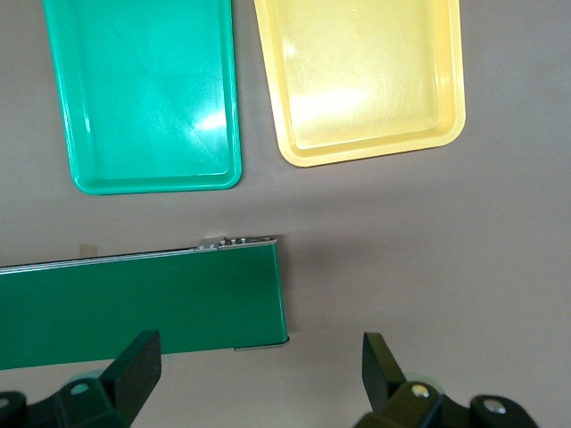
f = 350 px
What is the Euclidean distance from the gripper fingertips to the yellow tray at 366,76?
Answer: 44.1 cm
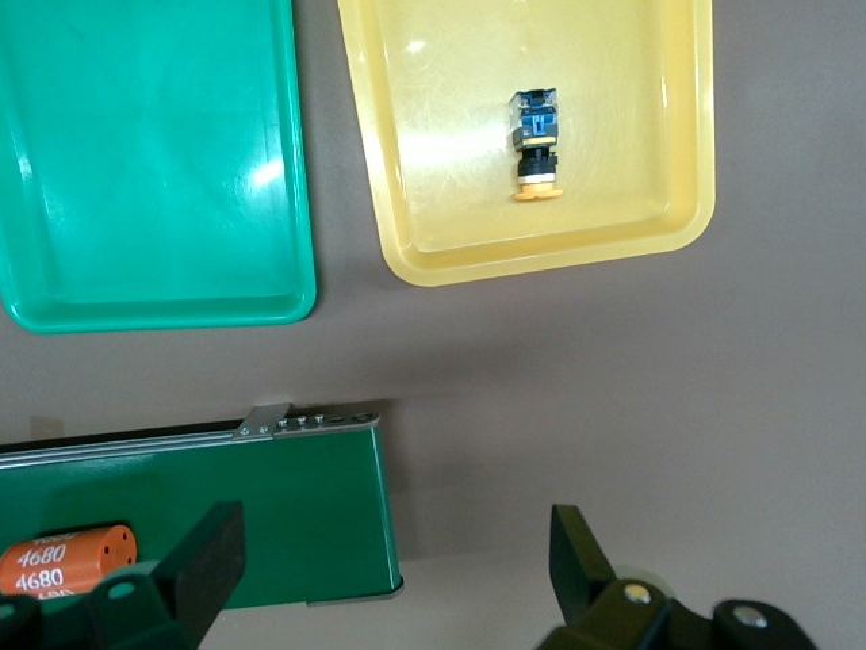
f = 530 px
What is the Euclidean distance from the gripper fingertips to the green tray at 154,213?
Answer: 37.9 cm
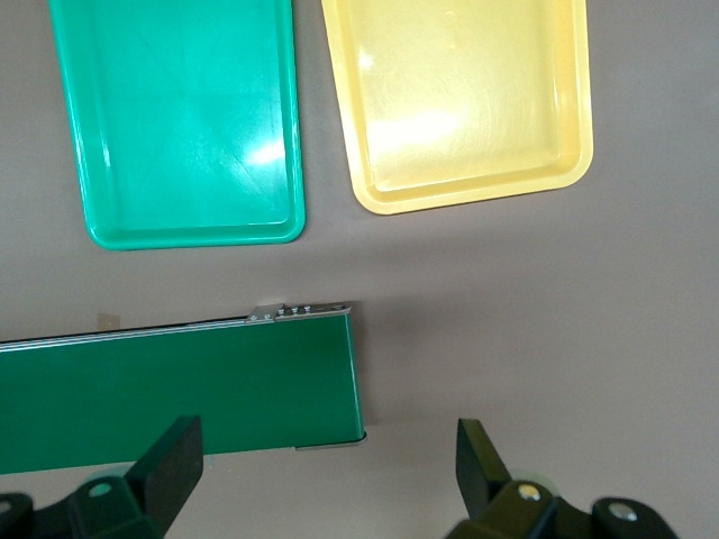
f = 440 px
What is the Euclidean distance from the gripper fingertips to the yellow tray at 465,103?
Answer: 42.7 cm
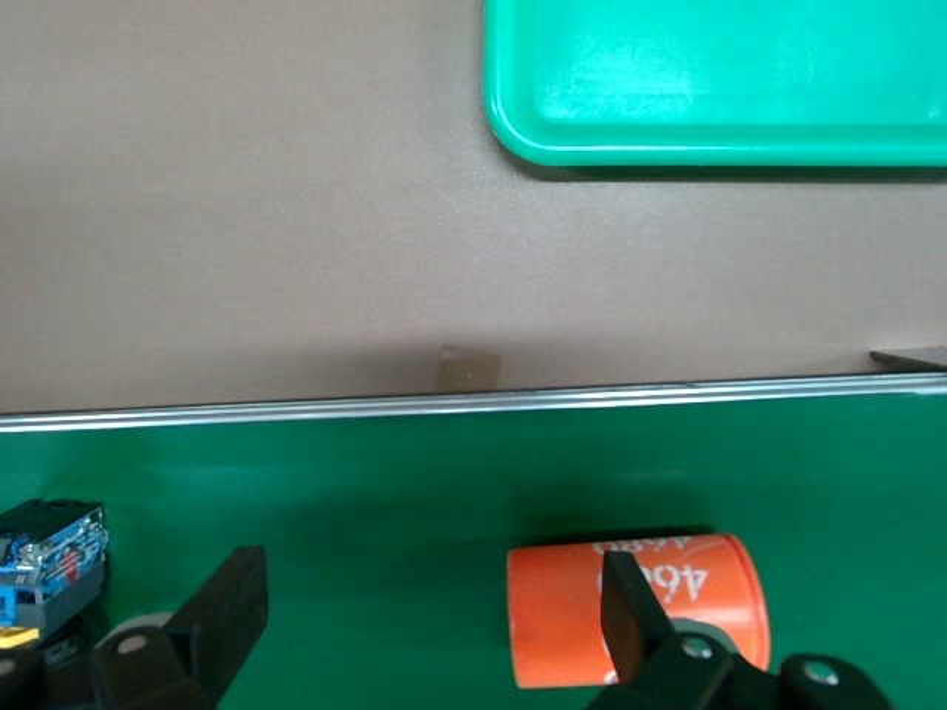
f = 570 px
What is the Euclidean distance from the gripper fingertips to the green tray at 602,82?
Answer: 21.6 cm
